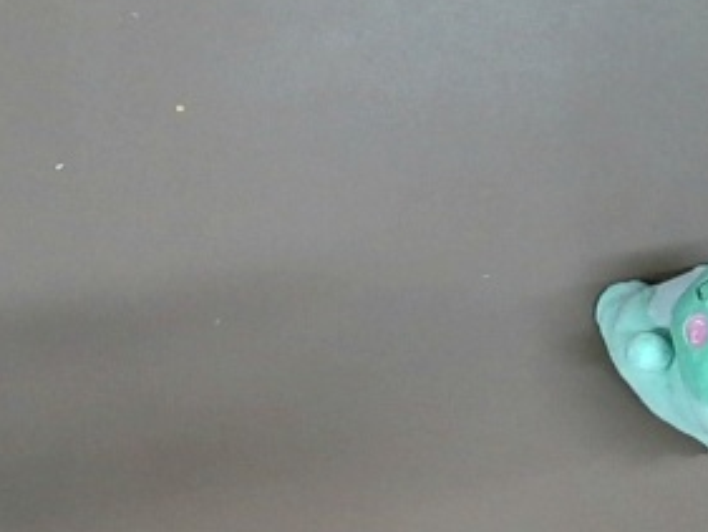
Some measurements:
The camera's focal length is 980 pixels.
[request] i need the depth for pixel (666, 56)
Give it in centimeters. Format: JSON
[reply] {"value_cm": 60.7}
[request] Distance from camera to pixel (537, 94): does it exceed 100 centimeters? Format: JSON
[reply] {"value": false}
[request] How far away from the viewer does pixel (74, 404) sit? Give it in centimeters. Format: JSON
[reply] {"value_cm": 62.6}
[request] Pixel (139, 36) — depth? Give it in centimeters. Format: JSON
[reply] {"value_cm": 59.5}
